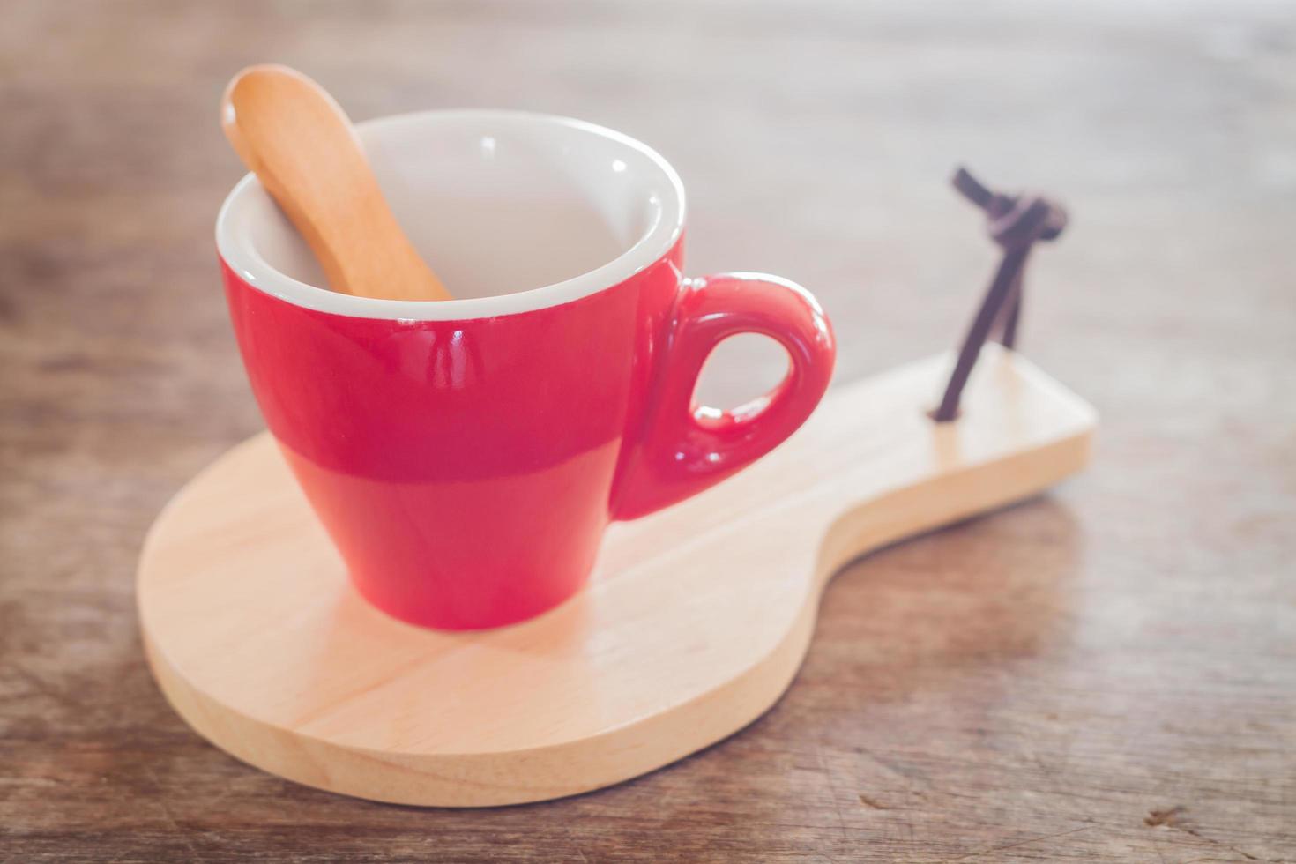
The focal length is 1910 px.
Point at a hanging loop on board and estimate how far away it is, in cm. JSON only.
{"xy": [1007, 278], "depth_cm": 34.5}
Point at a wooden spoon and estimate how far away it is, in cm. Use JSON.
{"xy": [324, 182], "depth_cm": 29.3}
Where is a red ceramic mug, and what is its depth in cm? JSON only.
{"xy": [507, 361], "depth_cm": 26.7}
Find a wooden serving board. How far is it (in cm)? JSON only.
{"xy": [606, 644], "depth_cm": 30.4}
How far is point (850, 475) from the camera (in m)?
0.339
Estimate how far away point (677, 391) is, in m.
0.292
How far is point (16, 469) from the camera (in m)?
0.355
